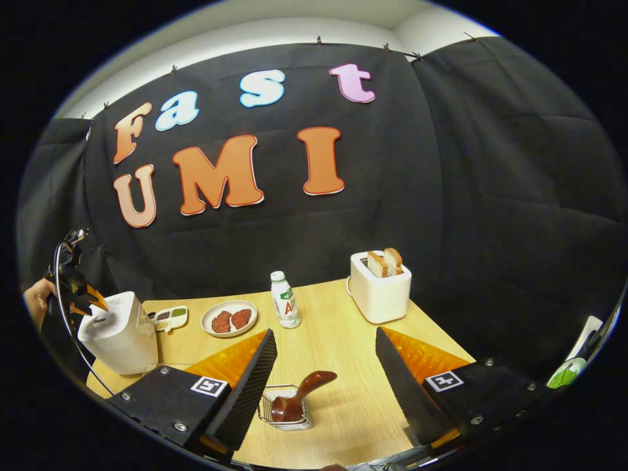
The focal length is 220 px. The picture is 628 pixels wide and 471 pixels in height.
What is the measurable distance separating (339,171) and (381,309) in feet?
1.963

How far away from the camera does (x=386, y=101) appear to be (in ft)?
2.415

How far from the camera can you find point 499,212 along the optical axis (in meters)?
0.548

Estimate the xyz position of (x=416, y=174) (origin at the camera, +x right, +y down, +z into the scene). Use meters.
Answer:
(0.460, -0.317, 0.836)

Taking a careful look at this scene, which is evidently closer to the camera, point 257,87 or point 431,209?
point 257,87

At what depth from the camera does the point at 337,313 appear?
613 mm

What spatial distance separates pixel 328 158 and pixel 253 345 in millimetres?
800

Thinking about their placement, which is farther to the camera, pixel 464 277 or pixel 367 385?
pixel 464 277

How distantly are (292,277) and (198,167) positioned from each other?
665 mm

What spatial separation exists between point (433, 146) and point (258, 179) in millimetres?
828

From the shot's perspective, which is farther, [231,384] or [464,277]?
[464,277]

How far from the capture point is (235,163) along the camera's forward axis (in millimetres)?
742

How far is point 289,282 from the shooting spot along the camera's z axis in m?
0.911

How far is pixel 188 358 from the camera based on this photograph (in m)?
0.433

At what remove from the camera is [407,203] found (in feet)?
2.827

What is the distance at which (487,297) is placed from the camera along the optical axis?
0.600 m

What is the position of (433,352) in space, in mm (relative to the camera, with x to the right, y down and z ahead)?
(69, 78, 89)
